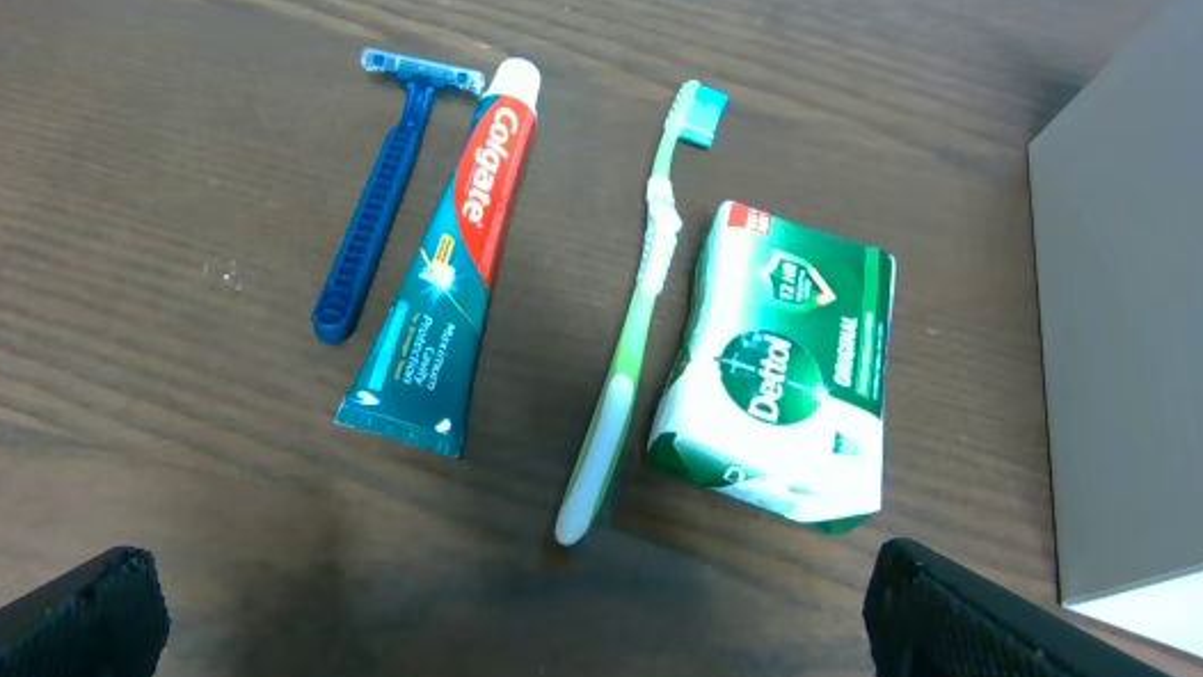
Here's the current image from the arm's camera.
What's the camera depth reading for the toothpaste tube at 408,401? ~203 millimeters.
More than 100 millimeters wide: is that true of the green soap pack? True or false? False.
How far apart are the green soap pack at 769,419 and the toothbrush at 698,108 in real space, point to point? ~138 millimeters.
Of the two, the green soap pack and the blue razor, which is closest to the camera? The green soap pack.
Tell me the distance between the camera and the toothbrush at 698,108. ~277 millimeters.
